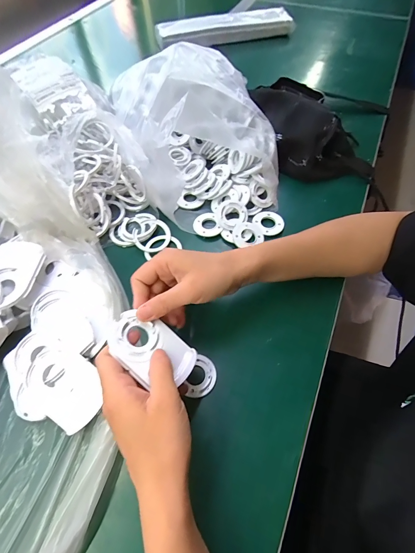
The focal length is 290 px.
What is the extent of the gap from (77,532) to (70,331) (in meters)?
0.17

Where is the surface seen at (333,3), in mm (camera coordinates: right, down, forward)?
(456, -993, 1051)

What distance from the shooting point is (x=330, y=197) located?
467mm

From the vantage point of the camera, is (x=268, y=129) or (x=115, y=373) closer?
(x=115, y=373)

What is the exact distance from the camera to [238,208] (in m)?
0.42

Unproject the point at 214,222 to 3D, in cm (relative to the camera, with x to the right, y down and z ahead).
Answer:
(1.0, -8.0, 43.0)

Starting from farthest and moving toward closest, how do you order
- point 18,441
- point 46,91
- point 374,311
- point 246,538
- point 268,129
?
point 374,311 > point 268,129 > point 46,91 > point 18,441 > point 246,538

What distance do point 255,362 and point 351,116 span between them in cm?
59.3

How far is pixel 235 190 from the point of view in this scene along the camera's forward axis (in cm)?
43.7

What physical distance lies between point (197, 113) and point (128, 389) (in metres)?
0.39

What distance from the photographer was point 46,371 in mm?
296

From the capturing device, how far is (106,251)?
416 millimetres

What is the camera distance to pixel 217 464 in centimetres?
26.7

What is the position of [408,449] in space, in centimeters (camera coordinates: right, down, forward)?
(15.3, 13.2, 22.0)

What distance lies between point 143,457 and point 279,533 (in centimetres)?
13.3

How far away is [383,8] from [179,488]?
165.5 cm

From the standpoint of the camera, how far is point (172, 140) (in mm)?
487

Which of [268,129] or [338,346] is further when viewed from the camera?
[338,346]

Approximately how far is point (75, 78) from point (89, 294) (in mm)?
308

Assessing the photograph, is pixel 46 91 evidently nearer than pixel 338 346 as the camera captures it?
Yes

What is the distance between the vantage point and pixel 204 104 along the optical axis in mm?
460

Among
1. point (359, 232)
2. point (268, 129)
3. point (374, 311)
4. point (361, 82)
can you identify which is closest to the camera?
point (359, 232)

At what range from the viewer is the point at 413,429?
223mm
